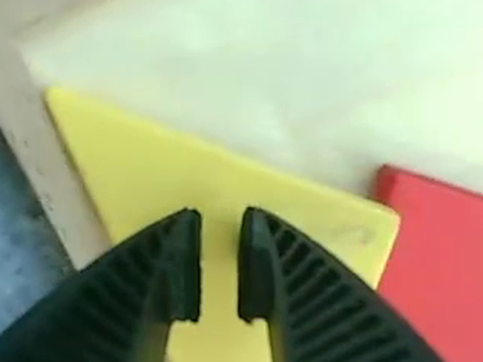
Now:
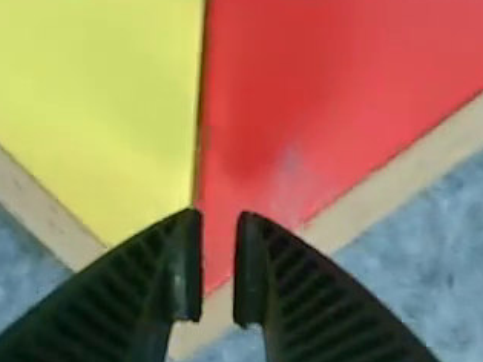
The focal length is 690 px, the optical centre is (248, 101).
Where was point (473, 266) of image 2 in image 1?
out of view
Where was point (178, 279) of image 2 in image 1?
on the gripper
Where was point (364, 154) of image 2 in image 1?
out of view
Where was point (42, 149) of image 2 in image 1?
hidden
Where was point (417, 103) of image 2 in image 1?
out of view
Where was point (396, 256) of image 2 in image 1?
out of view
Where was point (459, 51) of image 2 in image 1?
out of view
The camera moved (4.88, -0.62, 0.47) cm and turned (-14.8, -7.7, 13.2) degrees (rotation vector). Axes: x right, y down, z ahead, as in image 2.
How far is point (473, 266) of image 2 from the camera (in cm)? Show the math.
Match in image 1: out of view, so can't triangulate
Depth ≈ 14.9 cm
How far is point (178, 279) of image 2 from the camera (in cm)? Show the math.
Match in image 1: it moves with the camera, so can't triangulate
Depth ≈ 10.7 cm
